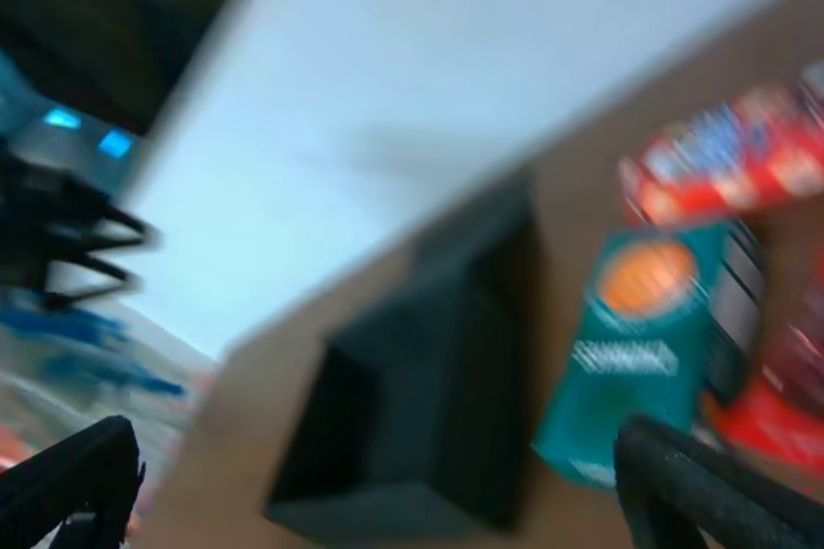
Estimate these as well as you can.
What left-right shift would put the TCP in line with the box at pixel x=664, y=337 (millimetres)?
right 153
How far must the end effector move forward until its tips are level with the box at pixel x=664, y=337 (millimetres)? Just the number.
149
